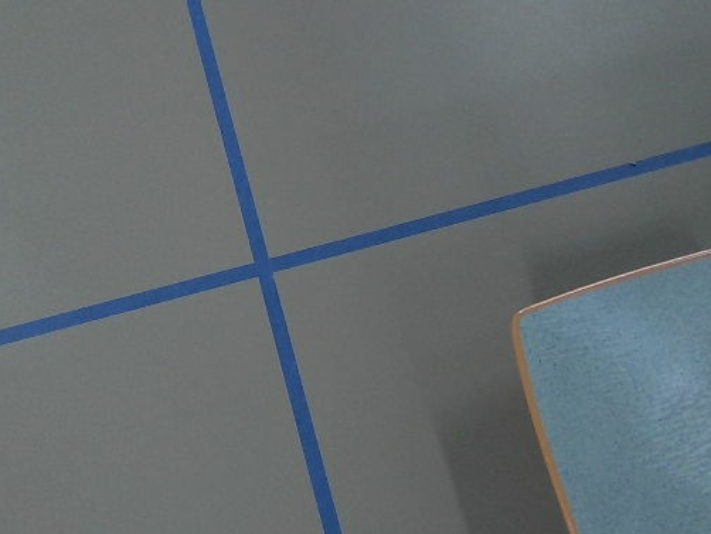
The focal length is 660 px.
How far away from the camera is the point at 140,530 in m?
0.399

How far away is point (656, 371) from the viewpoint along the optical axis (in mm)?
395

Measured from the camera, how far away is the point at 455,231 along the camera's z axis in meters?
0.452

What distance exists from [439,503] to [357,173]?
8.76 inches

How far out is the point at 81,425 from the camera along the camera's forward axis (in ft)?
1.343

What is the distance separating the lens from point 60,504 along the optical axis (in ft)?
1.308

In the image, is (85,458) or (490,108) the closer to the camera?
(85,458)

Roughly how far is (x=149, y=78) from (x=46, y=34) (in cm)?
8.4

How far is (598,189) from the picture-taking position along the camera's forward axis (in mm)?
464

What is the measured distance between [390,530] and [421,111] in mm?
282

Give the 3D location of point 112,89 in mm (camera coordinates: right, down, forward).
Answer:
(-172, -126, 460)

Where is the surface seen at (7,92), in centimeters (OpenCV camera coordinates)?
(-24.6, -12.3, 45.5)

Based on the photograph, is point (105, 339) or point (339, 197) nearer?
point (105, 339)

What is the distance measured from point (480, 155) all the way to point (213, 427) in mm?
258

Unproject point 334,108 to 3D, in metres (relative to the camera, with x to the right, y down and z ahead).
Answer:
(-0.015, -0.113, 0.467)

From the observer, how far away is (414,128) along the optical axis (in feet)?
1.531

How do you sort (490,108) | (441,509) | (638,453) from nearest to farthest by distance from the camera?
(638,453), (441,509), (490,108)

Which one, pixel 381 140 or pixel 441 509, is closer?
pixel 441 509

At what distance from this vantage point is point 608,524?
36.6cm

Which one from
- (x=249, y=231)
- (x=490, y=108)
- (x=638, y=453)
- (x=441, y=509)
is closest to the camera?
(x=638, y=453)

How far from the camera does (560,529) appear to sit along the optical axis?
0.415m

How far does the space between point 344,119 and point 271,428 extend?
21.7 centimetres

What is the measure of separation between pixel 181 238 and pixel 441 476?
228 millimetres
